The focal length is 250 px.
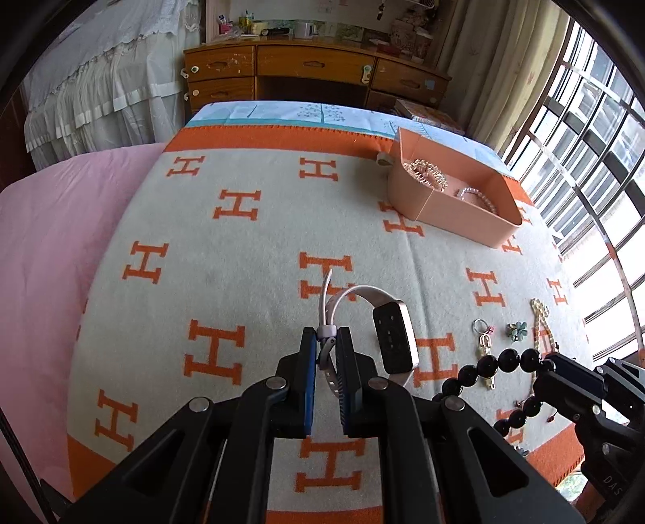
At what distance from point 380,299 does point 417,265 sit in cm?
10.6

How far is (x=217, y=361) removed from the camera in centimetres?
16.0

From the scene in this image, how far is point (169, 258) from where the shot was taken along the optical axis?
197mm

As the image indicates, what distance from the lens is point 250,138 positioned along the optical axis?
1.006 ft

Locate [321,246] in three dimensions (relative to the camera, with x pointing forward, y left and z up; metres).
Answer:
(0.222, 0.000, 0.024)

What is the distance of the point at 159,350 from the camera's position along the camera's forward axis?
15.6 cm

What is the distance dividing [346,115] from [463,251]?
316 mm

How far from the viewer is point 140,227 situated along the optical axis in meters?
0.210

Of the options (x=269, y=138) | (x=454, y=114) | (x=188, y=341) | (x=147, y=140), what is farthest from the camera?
(x=147, y=140)

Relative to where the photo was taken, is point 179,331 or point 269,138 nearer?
point 179,331

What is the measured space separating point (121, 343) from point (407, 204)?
0.304 meters

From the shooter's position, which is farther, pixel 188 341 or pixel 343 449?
pixel 188 341

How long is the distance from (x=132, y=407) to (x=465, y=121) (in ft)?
3.950

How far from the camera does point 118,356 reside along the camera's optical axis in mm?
145

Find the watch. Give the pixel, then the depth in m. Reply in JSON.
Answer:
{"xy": [393, 339], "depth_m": 0.132}

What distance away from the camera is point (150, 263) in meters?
0.192

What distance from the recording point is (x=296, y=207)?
0.243 m

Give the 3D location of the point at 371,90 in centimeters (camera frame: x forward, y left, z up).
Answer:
(83.8, -22.0, 78.7)
